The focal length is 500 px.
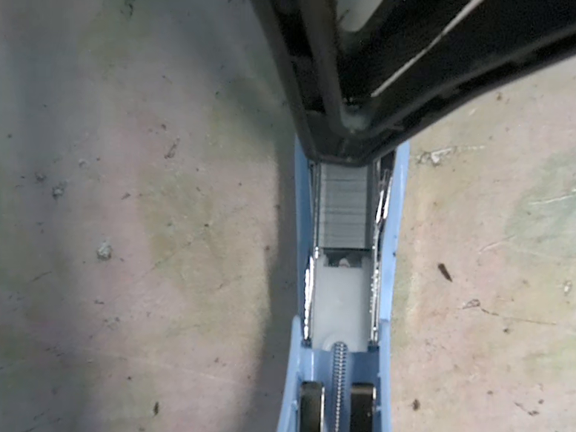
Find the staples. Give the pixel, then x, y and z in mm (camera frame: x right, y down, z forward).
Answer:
[344,216], at (13, 1, 113)

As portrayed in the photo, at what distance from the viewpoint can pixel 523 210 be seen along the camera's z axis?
0.124 meters

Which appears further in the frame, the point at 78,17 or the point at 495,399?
the point at 78,17

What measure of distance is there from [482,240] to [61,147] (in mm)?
114

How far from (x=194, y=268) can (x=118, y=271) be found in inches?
0.81

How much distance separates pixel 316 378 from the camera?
111mm

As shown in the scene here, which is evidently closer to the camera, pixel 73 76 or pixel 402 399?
pixel 402 399

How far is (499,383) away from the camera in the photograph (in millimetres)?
120

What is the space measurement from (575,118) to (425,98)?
0.216 ft

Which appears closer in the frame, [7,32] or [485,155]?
[485,155]

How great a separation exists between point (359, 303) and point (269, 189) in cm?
3.8

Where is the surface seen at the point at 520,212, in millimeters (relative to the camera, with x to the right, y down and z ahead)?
(60, 0, 124)

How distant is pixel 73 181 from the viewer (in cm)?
14.3

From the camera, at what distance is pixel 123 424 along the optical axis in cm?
13.4

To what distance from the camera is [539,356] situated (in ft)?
0.391

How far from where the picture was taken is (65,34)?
0.147 meters

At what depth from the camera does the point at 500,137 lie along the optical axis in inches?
4.99

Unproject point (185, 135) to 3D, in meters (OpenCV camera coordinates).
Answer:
(-0.026, -0.018, 0.139)
